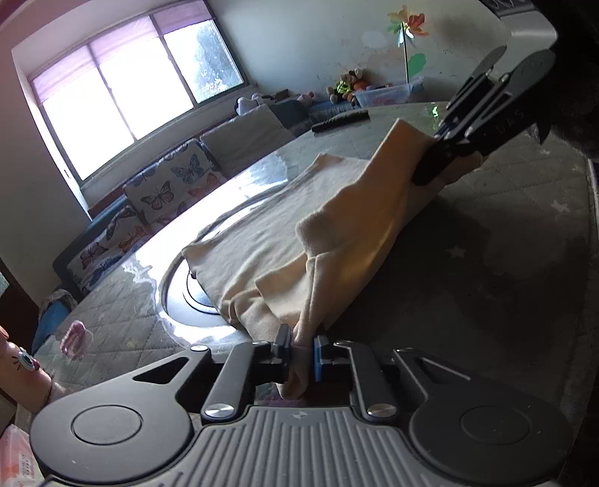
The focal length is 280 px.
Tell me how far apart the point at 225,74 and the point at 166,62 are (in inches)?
27.66

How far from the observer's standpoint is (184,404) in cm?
6.3

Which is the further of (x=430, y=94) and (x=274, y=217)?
(x=430, y=94)

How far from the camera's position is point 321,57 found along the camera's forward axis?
1.83 metres

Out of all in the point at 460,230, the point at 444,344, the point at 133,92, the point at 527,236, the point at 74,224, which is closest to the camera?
the point at 444,344

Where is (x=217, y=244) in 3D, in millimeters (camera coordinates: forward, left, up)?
(378, 118, 26)

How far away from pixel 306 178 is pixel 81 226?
1879 mm

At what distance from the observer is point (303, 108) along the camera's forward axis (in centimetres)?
212.5

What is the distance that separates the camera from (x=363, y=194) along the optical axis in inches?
7.09

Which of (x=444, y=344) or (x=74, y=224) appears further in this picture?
(x=74, y=224)

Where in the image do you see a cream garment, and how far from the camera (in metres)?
[285, 224], 0.343 metres

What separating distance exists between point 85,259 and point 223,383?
1.87 metres

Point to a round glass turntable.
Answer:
(180, 300)

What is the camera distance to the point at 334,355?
109 mm

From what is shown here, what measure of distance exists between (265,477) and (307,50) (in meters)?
2.59

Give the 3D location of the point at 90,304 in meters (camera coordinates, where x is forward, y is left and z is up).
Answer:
(0.444, 0.433, -0.084)

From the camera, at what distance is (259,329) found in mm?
185

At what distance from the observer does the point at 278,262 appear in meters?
0.28

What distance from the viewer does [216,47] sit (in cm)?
230.0
